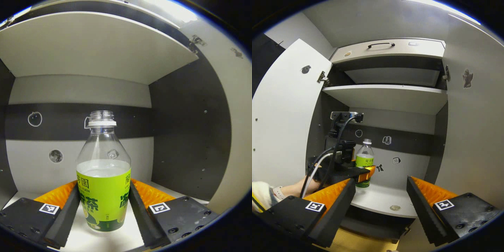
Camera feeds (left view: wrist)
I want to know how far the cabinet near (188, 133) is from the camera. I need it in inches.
Its depth is about 11.1 in.
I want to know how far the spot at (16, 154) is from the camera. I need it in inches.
Its depth is about 7.6 in.
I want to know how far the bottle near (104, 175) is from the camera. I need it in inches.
Its depth is about 3.7 in.
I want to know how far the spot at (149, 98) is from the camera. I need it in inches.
Its depth is about 16.7 in.
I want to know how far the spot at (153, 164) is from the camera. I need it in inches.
Its depth is about 16.0 in.
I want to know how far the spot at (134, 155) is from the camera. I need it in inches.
Its depth is about 14.5 in.
